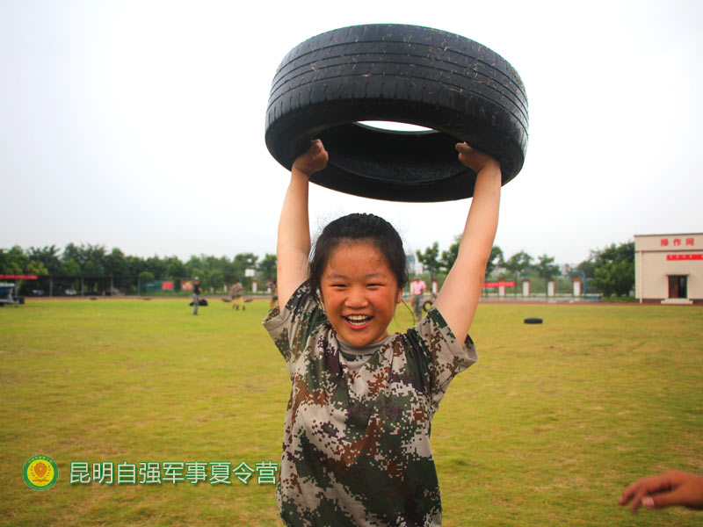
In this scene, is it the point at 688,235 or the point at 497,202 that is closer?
the point at 497,202

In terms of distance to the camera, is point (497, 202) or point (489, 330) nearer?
point (497, 202)

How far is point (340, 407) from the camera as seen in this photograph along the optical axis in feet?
4.51

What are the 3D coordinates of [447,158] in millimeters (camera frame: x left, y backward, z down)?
(-457, -2344, -499)

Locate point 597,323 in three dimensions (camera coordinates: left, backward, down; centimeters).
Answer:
(-775, -1557, 190)

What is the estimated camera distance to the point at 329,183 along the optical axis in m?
2.36

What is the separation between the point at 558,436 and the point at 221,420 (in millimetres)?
3089

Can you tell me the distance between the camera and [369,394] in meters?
1.37

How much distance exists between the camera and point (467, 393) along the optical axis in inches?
232

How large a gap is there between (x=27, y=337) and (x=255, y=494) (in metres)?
10.4

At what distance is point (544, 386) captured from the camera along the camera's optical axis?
6.31 meters

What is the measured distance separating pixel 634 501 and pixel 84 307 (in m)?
28.7

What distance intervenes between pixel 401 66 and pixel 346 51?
18cm

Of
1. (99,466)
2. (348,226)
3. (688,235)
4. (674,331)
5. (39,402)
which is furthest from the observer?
(688,235)

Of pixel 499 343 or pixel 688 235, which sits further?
pixel 688 235

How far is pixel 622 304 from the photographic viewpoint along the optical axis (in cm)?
3425

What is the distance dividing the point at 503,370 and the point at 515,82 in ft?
20.9

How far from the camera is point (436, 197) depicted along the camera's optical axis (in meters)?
2.38

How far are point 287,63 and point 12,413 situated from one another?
16.6ft

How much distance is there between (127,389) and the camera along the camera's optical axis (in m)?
6.07

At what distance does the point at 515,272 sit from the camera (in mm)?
64375

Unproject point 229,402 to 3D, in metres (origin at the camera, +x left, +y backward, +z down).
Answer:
(1.34, -5.45, 1.54)

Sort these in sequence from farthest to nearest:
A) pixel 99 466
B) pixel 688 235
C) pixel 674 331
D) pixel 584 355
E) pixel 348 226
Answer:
pixel 688 235
pixel 674 331
pixel 584 355
pixel 99 466
pixel 348 226
